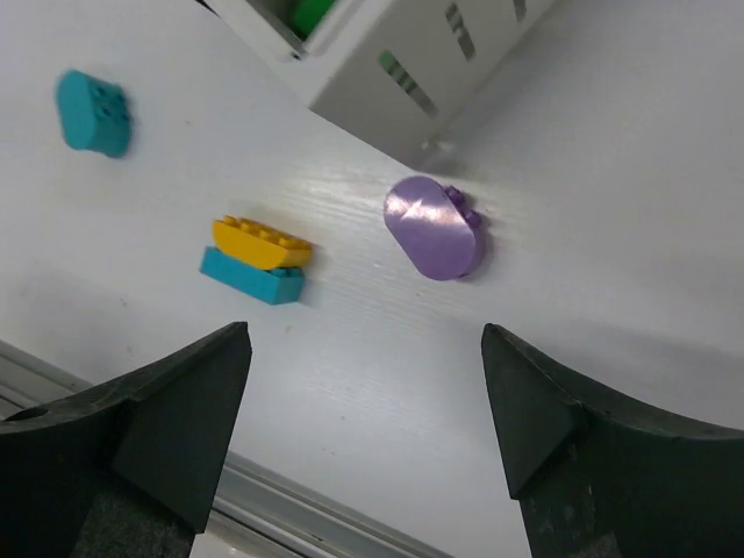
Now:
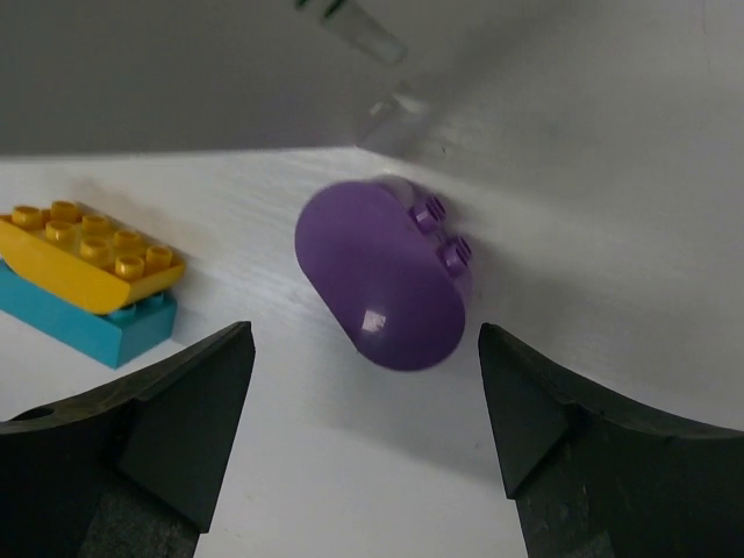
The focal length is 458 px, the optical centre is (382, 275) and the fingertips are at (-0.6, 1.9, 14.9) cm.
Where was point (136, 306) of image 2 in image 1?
[286, 269]
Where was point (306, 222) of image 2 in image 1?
[390, 199]
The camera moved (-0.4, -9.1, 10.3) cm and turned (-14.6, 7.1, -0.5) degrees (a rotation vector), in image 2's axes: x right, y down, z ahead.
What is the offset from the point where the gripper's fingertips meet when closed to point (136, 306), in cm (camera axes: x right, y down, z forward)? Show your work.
Same point in image 1: (286, 269)
Lens distortion: small
Without the rotation = (286, 269) rotated by (14.6, -7.1, 0.5) degrees = (220, 146)
Shift in y = 146 - 306 = -160 px
Pixels from centre = 146 - 275 = -129 px
Depth = (focal length * move down - pixels from centre * move ahead) / shift = (458 * (-9.1) - (-129) * 10.3) / (-160) = (-4167.8 - (-1328.7)) / (-160) = -2839.1 / (-160) = 17.7 cm
Right of the camera = (x - centre x) * depth / focal length = (136 - 382) * 17.7 / 458 = -9.5 cm
Down from the camera = (y - centre y) * depth / focal length = (306 - 275) * 17.7 / 458 = 1.2 cm
Offset = (right, down, depth) - fingertips = (-9.5, 1.2, 17.7) - (-0.6, 1.9, 14.9) = (-8.9, -0.7, 2.8) cm
Between the fingers? no
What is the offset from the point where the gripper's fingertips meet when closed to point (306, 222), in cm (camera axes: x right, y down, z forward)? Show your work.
Same point in image 1: (390, 199)
Lens distortion: small
Without the rotation = (390, 199) rotated by (14.6, -7.1, 0.5) degrees = (332, 70)
Shift in y = 70 - 222 = -152 px
Pixels from centre = 70 - 275 = -205 px
Depth = (focal length * move down - pixels from centre * move ahead) / shift = (458 * (-9.1) - (-205) * 10.3) / (-152) = (-4167.8 - (-2111.5)) / (-152) = -2056.3 / (-152) = 13.5 cm
Right of the camera = (x - centre x) * depth / focal length = (306 - 382) * 13.5 / 458 = -2.2 cm
Down from the camera = (y - centre y) * depth / focal length = (222 - 275) * 13.5 / 458 = -1.6 cm
Offset = (right, down, depth) - fingertips = (-2.2, -1.6, 13.5) - (-0.6, 1.9, 14.9) = (-1.6, -3.5, -1.4) cm
Between the fingers? no
